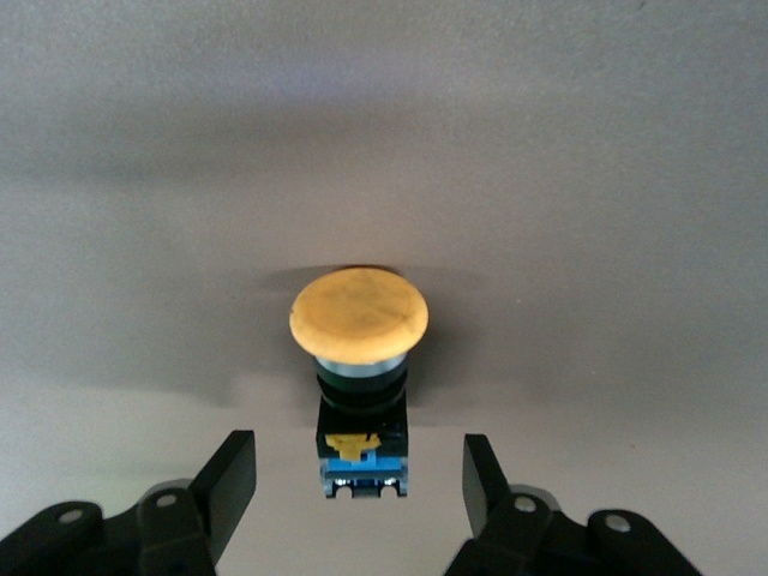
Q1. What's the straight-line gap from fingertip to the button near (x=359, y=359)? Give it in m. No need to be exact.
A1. About 0.06 m

